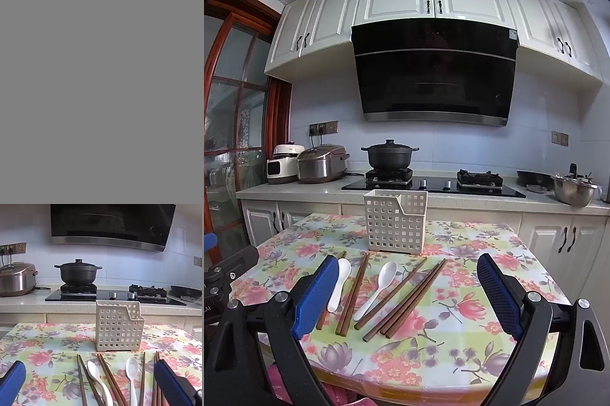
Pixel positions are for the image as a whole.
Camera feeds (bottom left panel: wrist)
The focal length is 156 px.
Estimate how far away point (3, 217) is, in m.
1.02
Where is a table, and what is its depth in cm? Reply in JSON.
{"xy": [30, 344], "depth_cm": 50.8}
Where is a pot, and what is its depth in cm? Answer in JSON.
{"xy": [77, 275], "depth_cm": 86.9}
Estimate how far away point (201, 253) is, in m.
1.20
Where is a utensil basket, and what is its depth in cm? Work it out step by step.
Position in the image: (118, 329)
Opposite edges: (95, 326), (143, 326)
Span in the image = 143 − 95 = 48 px
Actual span ≈ 14.7 cm
Distance = focal length × actual span ÷ span in the image = 156 × 14.7 ÷ 48 = 47.8 cm
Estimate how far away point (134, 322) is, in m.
0.45
